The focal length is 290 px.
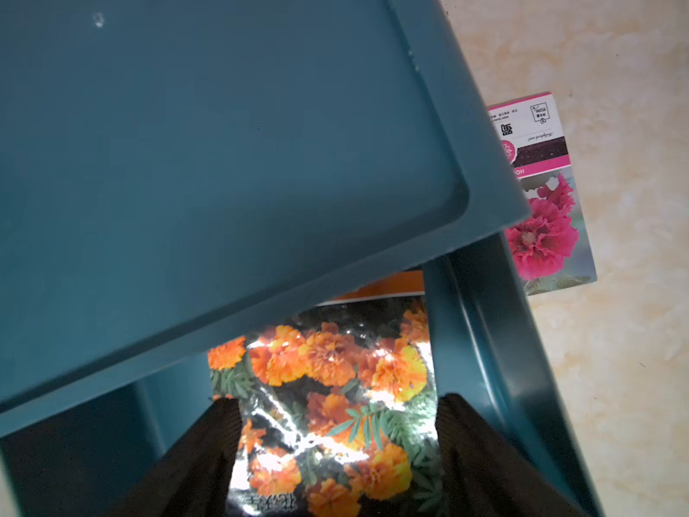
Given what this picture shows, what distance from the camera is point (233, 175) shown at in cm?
9.0

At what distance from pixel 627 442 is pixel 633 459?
0.047 feet

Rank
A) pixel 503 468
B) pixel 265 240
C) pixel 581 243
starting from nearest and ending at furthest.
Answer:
pixel 503 468, pixel 265 240, pixel 581 243

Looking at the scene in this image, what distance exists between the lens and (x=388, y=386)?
0.467 ft

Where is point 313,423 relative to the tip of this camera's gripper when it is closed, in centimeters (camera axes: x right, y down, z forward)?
(-1.2, 2.7, 4.8)

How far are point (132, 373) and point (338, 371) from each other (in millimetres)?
87

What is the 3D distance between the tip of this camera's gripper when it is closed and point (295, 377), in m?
0.055

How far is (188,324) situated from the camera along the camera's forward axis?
0.088 meters

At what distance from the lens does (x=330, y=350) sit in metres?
0.145

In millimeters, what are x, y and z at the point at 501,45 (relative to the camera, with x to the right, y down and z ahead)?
(159, -201, 297)

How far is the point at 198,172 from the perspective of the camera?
0.299ft

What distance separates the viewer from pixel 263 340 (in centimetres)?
14.7

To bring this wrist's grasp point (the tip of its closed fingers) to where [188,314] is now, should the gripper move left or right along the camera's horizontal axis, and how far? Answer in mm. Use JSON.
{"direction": "left", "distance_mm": 46}

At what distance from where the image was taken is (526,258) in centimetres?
28.6

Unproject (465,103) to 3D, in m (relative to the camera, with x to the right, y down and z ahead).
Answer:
(0.031, -0.037, 0.076)

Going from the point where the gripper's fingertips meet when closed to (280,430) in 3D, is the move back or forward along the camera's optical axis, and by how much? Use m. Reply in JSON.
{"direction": "forward", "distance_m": 0.049}

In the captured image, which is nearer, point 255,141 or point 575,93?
point 255,141

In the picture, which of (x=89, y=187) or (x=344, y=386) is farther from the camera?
(x=344, y=386)

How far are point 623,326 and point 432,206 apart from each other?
1.035 ft

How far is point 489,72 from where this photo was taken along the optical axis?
0.297 meters

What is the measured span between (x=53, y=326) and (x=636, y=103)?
45.1 cm

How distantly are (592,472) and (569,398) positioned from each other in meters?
0.066

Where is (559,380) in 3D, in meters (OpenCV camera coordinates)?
(0.203, 0.108, 0.284)

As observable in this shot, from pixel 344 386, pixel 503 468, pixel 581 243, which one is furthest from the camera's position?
pixel 581 243

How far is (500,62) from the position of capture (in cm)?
29.7

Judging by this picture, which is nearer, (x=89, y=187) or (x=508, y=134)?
(x=89, y=187)

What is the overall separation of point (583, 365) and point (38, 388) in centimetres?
38.2
